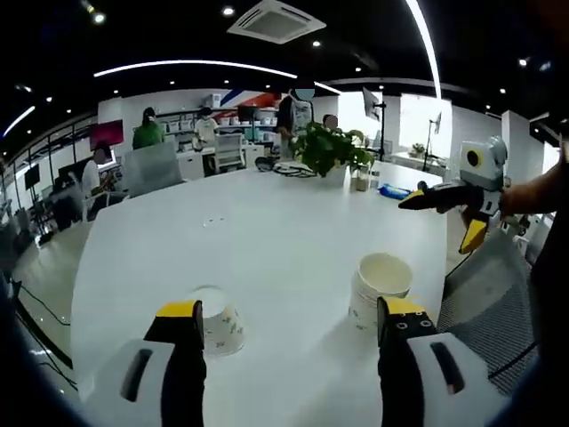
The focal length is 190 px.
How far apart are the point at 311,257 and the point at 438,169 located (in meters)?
3.204

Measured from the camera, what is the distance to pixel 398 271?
201 mm

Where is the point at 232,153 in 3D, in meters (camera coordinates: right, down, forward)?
(-0.910, -0.952, 2.817)

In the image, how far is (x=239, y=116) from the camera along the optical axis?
11.530 feet

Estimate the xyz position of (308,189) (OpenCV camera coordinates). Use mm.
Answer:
(83, -105, 821)

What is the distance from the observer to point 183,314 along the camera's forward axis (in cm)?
7.8

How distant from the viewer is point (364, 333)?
8.61 inches

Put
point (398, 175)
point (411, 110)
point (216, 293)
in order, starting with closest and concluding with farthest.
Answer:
point (216, 293) → point (398, 175) → point (411, 110)

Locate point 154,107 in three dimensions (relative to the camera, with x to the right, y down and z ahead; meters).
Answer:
(-3.297, -2.578, 3.151)

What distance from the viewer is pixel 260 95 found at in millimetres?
5383

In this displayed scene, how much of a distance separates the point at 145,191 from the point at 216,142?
69.70 inches

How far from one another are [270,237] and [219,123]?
5284mm

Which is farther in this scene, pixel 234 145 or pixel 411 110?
pixel 411 110

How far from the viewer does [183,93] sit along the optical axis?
366.4 centimetres

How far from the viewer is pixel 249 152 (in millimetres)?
3039

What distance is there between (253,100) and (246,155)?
141.65 inches

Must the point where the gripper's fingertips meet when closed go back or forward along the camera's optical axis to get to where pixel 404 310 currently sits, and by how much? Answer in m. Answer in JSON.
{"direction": "back", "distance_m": 0.046}

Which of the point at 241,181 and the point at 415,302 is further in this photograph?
the point at 241,181

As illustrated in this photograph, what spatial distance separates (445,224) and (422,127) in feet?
17.080

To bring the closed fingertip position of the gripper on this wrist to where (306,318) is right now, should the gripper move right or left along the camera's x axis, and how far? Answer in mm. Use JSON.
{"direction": "right", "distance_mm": 28}

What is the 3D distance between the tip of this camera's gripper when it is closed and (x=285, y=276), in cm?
22.6

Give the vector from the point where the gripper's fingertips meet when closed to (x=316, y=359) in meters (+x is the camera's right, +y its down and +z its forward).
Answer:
(0.037, 0.140, 0.063)

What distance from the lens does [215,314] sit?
0.165 meters

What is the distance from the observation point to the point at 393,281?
199mm

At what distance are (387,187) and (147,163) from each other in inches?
63.46

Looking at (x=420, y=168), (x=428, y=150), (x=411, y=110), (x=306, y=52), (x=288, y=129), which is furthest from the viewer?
(x=411, y=110)

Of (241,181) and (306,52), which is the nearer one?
(241,181)
